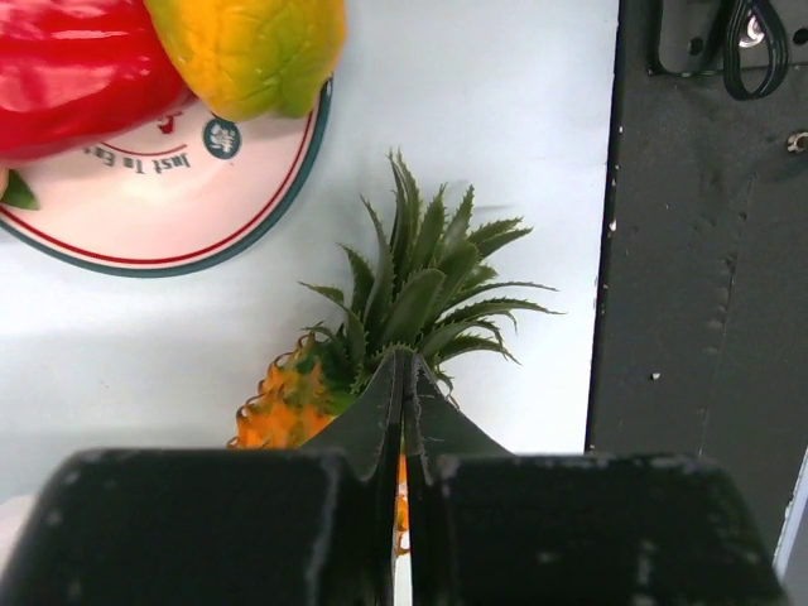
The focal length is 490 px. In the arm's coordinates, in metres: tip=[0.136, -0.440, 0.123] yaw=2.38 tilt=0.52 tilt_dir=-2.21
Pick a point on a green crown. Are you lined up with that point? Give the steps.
Green crown: at (423, 284)
Going straight down, the gripper lands at: (413, 295)
Offset right in the picture ~ 0.004 m
Offset up in the picture ~ 0.005 m
Picture right, in the arm's axes = (cos(yaw), sin(yaw)) = (cos(2.38), sin(2.38)) = (-0.724, 0.690)
Picture up, in the arm's axes = (-sin(yaw), cos(yaw)) = (-0.690, -0.724)
Move = offset right * picture right + offset up * picture up = 0.004 * (-0.724, 0.690) + 0.005 * (-0.690, -0.724) = (-0.006, -0.001) m
New position = tip + move = (0.136, -0.440) + (-0.006, -0.001) = (0.130, -0.441) m
Length of the move = sqrt((-0.006)**2 + (-0.001)**2) = 0.006 m
Lined up (within 0.02 m)? 0.006 < 0.02, so yes
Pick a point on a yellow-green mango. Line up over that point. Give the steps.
Yellow-green mango: at (254, 52)
Going straight down, the gripper lands at: (413, 295)
Offset right in the picture ~ -0.048 m
Offset up in the picture ~ 0.090 m
Picture right, in the arm's axes = (cos(yaw), sin(yaw)) = (cos(2.38), sin(2.38)) = (-0.724, 0.690)
Picture up, in the arm's axes = (-sin(yaw), cos(yaw)) = (-0.690, -0.724)
Move = offset right * picture right + offset up * picture up = -0.048 * (-0.724, 0.690) + 0.090 * (-0.690, -0.724) = (-0.027, -0.098) m
New position = tip + move = (0.136, -0.440) + (-0.027, -0.098) = (0.109, -0.538) m
Length of the move = sqrt((-0.027)**2 + (-0.098)**2) = 0.102 m
Lined up already (within 0.02 m)? 0.102 >= 0.02, so no
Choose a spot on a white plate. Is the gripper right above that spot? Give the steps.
White plate: at (191, 259)
Going straight down, the gripper lands at: (413, 295)
Offset right in the picture ~ -0.110 m
Offset up in the picture ~ 0.007 m
Picture right, in the arm's axes = (cos(yaw), sin(yaw)) = (cos(2.38), sin(2.38)) = (-0.724, 0.690)
Picture up, in the arm's axes = (-sin(yaw), cos(yaw)) = (-0.690, -0.724)
Move = offset right * picture right + offset up * picture up = -0.110 * (-0.724, 0.690) + 0.007 * (-0.690, -0.724) = (0.075, -0.081) m
New position = tip + move = (0.136, -0.440) + (0.075, -0.081) = (0.211, -0.521) m
Length of the move = sqrt(0.075**2 + (-0.081)**2) = 0.110 m
Lined up (within 0.02 m)? 0.110 >= 0.02, so no
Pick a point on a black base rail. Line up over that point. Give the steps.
Black base rail: at (707, 253)
Going straight down, the gripper lands at: (413, 295)
Offset right in the picture ~ 0.140 m
Offset up in the picture ~ 0.009 m
Picture right, in the arm's axes = (cos(yaw), sin(yaw)) = (cos(2.38), sin(2.38)) = (-0.724, 0.690)
Picture up, in the arm's axes = (-sin(yaw), cos(yaw)) = (-0.690, -0.724)
Move = offset right * picture right + offset up * picture up = 0.140 * (-0.724, 0.690) + 0.009 * (-0.690, -0.724) = (-0.108, 0.090) m
New position = tip + move = (0.136, -0.440) + (-0.108, 0.090) = (0.028, -0.350) m
Length of the move = sqrt((-0.108)**2 + 0.090**2) = 0.141 m
Lined up already (within 0.02 m)? 0.141 >= 0.02, so no
